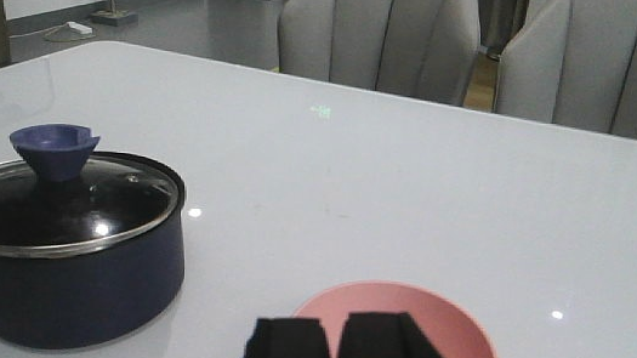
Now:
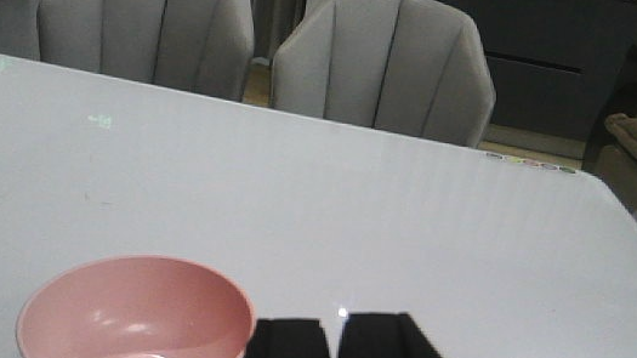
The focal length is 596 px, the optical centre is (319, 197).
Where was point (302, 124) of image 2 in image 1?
[533, 131]
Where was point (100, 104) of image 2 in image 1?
[333, 115]
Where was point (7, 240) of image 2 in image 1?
[263, 249]
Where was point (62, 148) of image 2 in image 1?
[303, 160]
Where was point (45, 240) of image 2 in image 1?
[293, 251]
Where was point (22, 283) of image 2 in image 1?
[276, 291]
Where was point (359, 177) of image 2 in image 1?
[601, 194]
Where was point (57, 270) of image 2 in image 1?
[304, 280]
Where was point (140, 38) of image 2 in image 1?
[365, 42]
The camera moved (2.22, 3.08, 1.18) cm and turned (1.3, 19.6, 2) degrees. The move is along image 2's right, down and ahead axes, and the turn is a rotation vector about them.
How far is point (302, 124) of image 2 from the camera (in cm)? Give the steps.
Match in image 1: (533, 131)
Lens distortion: small
With the camera's turn undone = (533, 131) rotated by (-1.3, -19.6, -2) degrees = (318, 145)
Disparity in y = 145 − 124 = 21 px
Pixels from centre = 145 − 197 = -52 px
Depth = (focal length × move down − pixels from centre × move ahead) / disparity = (596 × 3.08 − (-52) × 1.18) / 21 = (1835.68 − (-61.36)) / 21 = 1897.04 / 21 = 90.3 cm
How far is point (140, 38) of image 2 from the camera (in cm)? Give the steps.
Match in image 1: (365, 42)
Lens distortion: small
With the camera's turn undone = (365, 42) rotated by (-1.3, -19.6, -2) degrees = (152, 53)
Disparity in y = 53 − 38 = 15 px
Pixels from centre = 53 − 197 = -144 px
Depth = (focal length × move down − pixels from centre × move ahead) / disparity = (596 × 3.08 − (-144) × 1.18) / 15 = (1835.68 − (-169.92)) / 15 = 2005.6 / 15 = 133.7 cm
